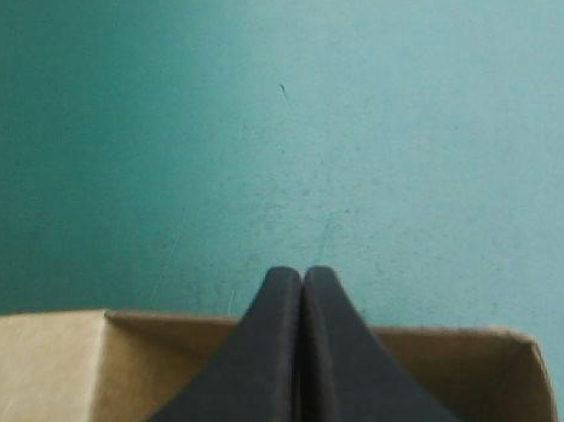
more distant: the point at column 191, row 50 or the point at column 398, row 261: the point at column 191, row 50
camera depth of the point at column 317, row 163: 34.9 cm
the point at column 142, row 310 depth: 34.4 cm
real distance the point at column 317, row 163 to the point at column 55, row 178: 16.2 cm
estimated depth of the point at column 153, row 292: 34.5 cm
the point at column 55, row 178 camera distance: 37.1 cm
Euclidean the point at column 18, row 133–the point at column 191, row 50: 12.2 cm
the point at column 18, row 133 camera depth: 38.3 cm
